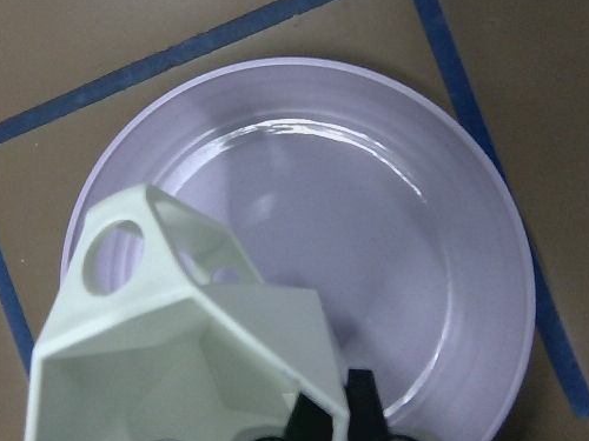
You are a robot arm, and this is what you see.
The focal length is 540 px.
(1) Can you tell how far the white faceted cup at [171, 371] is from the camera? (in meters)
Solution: 0.167 m
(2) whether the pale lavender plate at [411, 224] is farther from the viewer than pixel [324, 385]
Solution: Yes
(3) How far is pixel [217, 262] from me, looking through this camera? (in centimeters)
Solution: 22.7 cm
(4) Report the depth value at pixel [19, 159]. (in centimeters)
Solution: 26.8 cm
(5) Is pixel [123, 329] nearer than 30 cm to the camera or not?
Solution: Yes
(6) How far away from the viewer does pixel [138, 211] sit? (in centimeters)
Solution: 17.0 cm
